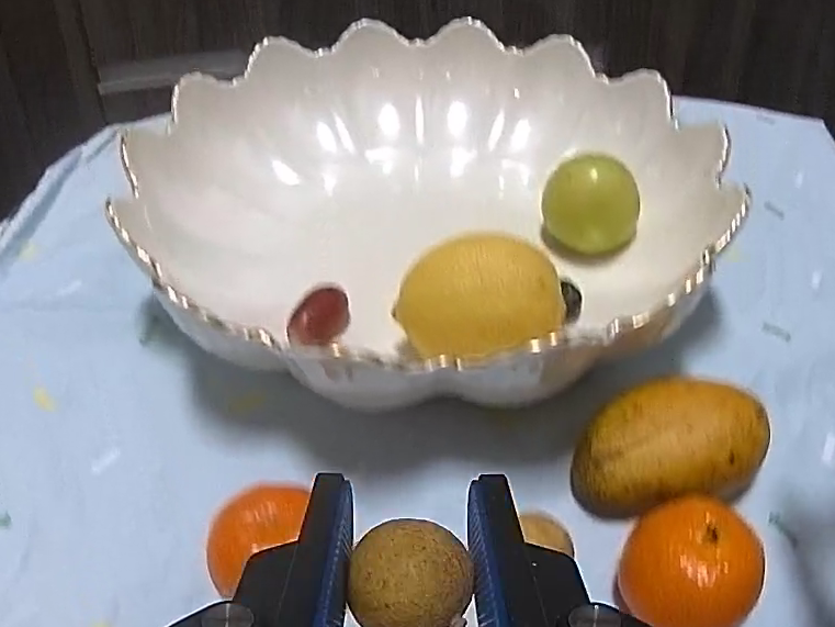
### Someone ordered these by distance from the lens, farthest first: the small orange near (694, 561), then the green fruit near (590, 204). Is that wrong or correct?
wrong

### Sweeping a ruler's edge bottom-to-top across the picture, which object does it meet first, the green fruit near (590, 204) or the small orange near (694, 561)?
the small orange

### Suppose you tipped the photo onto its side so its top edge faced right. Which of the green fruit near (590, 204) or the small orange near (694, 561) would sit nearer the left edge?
the small orange

